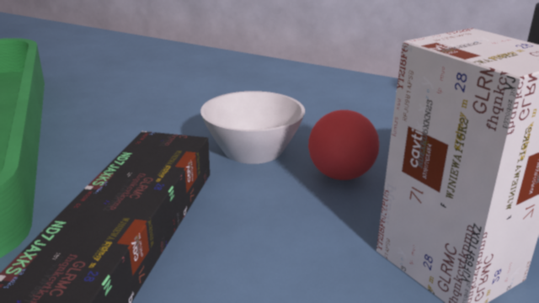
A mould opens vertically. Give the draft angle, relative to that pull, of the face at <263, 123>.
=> about 29 degrees
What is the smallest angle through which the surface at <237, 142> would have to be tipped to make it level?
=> about 65 degrees
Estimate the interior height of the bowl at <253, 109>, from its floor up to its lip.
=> about 3.3 cm
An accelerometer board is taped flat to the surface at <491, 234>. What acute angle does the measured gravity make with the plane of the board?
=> about 0 degrees
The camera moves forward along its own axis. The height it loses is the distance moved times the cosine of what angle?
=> about 63 degrees
